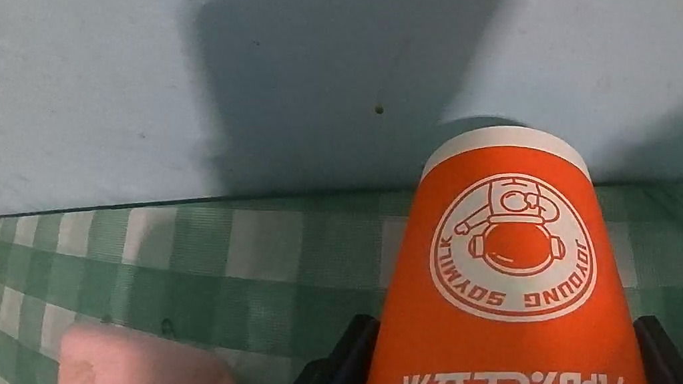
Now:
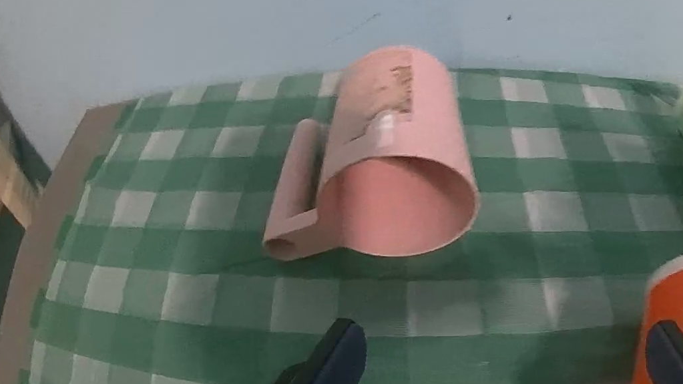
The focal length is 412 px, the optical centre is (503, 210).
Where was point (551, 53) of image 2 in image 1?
hidden
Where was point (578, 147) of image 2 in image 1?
out of view
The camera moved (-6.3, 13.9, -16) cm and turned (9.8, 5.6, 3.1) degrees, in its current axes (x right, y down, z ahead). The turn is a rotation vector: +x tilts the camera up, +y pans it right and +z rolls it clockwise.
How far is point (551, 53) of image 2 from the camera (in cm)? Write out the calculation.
Match in image 1: hidden, so can't triangulate
Depth by eye ≈ 32.6 cm
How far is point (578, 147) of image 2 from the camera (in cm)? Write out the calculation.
Match in image 1: out of view, so can't triangulate
Depth by eye ≈ 28.3 cm
